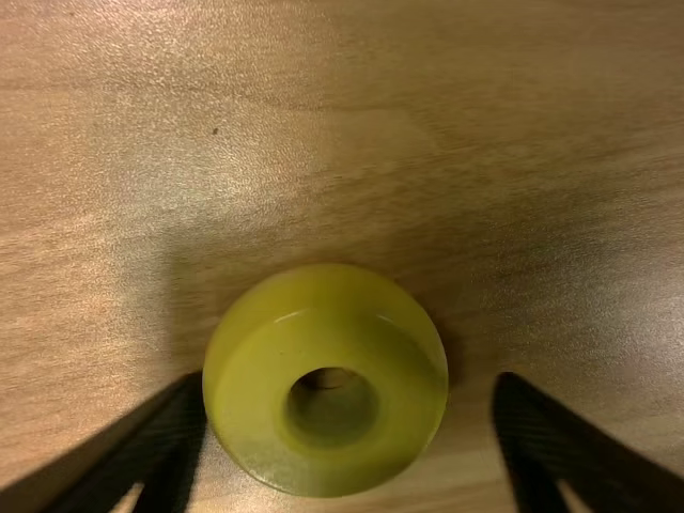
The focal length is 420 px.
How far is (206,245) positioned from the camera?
86 mm

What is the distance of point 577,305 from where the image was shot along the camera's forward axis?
9.7 centimetres

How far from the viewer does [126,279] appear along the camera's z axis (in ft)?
0.284

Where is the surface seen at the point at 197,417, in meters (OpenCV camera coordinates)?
(-0.027, 0.030, 0.077)

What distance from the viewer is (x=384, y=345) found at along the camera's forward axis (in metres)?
0.074

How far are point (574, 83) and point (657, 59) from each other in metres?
0.017

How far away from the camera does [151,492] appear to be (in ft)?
0.208

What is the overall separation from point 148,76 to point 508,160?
0.071m

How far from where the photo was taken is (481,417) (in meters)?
0.105

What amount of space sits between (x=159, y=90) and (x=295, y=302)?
46 mm

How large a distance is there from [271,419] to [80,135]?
0.209ft

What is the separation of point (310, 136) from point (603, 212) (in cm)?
6.5

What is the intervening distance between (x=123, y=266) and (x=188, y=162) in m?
0.026

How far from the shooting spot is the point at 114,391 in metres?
0.095

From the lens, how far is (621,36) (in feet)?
0.259

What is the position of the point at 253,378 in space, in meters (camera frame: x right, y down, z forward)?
(-0.016, 0.022, 0.074)

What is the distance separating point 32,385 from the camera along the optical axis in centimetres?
9.3

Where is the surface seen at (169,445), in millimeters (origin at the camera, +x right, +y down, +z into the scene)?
(-28, 30, 66)
